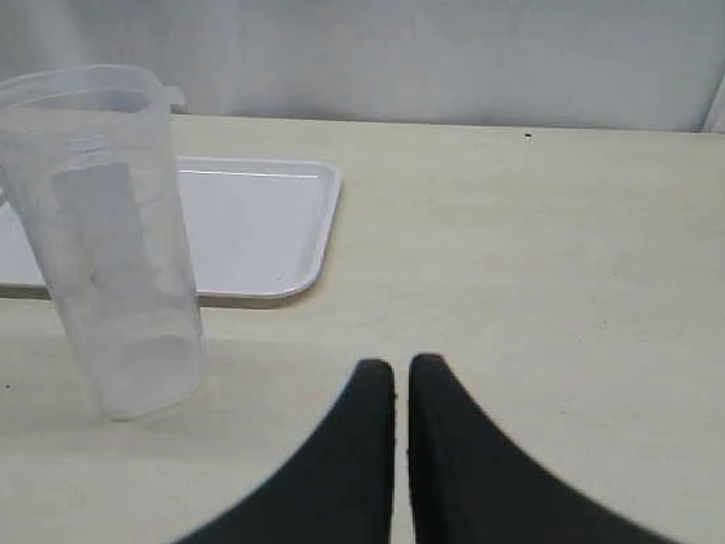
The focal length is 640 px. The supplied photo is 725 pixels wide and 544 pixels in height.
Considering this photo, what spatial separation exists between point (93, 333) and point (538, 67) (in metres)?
0.523

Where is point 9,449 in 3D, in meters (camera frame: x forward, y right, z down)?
(0.344, -0.183, 0.092)

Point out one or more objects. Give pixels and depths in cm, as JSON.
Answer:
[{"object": "container", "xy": [107, 241], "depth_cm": 29.4}, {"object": "tray", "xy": [240, 221], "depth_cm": 52.2}]

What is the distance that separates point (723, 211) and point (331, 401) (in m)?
0.385

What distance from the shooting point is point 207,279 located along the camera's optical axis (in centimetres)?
46.1

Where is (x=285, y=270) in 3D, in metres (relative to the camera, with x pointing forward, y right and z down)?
(0.470, -0.056, -0.001)

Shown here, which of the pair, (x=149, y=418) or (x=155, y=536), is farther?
(x=149, y=418)

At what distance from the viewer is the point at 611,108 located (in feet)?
2.226

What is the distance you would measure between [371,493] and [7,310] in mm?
433

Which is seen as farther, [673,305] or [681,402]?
[673,305]

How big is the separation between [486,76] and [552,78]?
69 mm

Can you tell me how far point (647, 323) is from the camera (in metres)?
0.428

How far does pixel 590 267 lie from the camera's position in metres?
0.479

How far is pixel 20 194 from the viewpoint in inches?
10.99

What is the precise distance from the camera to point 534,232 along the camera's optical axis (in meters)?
0.519

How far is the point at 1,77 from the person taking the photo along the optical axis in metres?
0.705

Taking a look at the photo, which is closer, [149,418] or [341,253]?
[149,418]

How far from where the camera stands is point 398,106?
27.40 inches
